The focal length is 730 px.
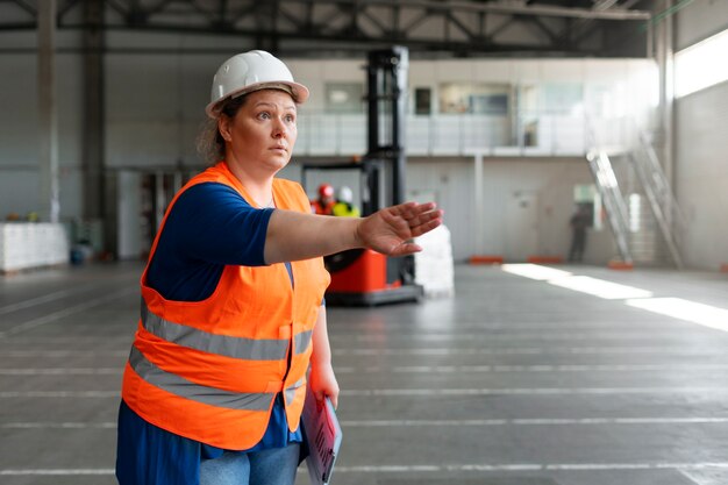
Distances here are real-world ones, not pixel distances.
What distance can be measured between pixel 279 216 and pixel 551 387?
5.52 m

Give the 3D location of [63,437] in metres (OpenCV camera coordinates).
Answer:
(-2.07, 1.35, 5.03)

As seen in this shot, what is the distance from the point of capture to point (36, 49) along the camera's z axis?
96.7 ft

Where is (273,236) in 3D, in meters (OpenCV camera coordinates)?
(-0.18, -0.01, 1.45)

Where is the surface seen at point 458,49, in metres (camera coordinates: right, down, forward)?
(3.82, -7.78, 29.39)

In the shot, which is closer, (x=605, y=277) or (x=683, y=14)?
(x=605, y=277)

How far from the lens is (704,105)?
22.0 metres

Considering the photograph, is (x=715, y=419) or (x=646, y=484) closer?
(x=646, y=484)

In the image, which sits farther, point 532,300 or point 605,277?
point 605,277

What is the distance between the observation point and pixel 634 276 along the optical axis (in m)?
19.3

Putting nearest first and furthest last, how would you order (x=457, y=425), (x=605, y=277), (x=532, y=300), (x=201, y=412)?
(x=201, y=412) → (x=457, y=425) → (x=532, y=300) → (x=605, y=277)

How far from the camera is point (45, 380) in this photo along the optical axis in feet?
22.6

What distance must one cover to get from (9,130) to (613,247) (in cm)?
2387

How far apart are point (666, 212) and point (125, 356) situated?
65.2 feet

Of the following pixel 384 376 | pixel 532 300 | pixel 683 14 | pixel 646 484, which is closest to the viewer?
pixel 646 484

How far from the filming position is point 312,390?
2156mm

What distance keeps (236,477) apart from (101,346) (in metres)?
7.62

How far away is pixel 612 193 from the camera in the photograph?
24.5 meters

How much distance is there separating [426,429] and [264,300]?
3.75 m

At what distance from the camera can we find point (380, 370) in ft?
23.7

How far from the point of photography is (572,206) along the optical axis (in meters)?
27.6

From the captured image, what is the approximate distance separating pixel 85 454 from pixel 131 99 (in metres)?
27.2

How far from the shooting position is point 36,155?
2953cm
